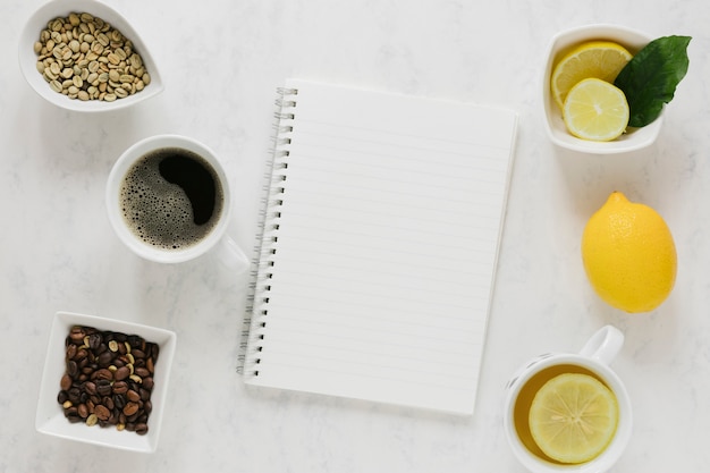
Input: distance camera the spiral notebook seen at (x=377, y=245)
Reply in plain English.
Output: Roughly 0.835 m.
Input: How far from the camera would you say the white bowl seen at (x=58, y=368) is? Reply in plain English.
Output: It's 0.800 m away.
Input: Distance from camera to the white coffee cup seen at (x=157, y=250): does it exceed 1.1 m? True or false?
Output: false
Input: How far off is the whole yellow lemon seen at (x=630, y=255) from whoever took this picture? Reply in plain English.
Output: It's 0.787 m away.
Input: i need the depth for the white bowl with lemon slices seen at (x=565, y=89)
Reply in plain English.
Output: 0.814 m or so.
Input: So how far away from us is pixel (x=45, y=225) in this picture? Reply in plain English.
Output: I'd estimate 0.842 m.
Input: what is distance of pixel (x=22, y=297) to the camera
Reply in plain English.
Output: The depth is 0.844 m.
